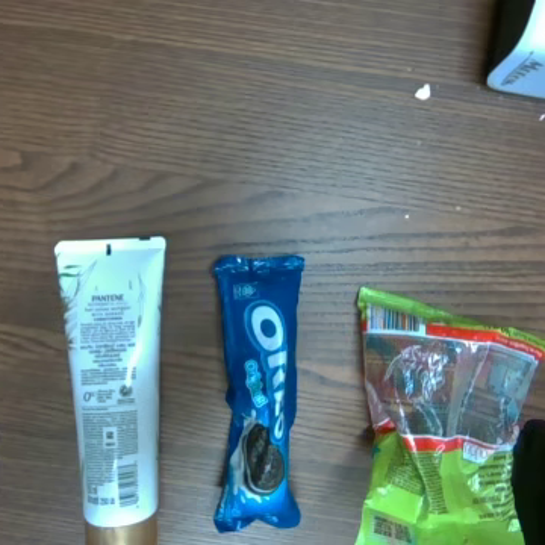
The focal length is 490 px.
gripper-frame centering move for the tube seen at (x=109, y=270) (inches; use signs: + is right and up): [-3.7, -2.9]
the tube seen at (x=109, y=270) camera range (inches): 13.4
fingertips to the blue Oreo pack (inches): 9.3
